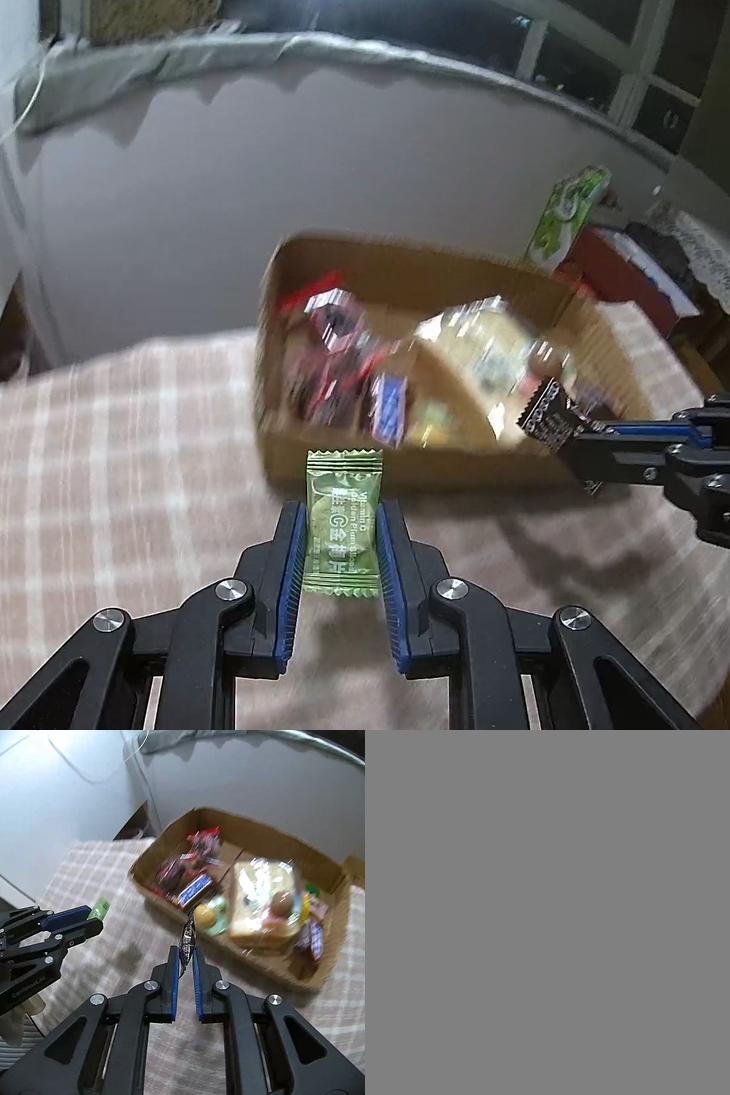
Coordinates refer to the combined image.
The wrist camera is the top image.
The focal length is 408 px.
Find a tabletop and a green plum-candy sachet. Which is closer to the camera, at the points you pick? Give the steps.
Tabletop: at (52, 444), depth ≈ 21.4 cm
Green plum-candy sachet: at (343, 517), depth ≈ 12.1 cm
Depths: 12.1 < 21.4
Closer to the camera: green plum-candy sachet
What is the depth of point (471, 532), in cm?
22.4
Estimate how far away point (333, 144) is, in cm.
55.6
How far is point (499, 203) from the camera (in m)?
0.746
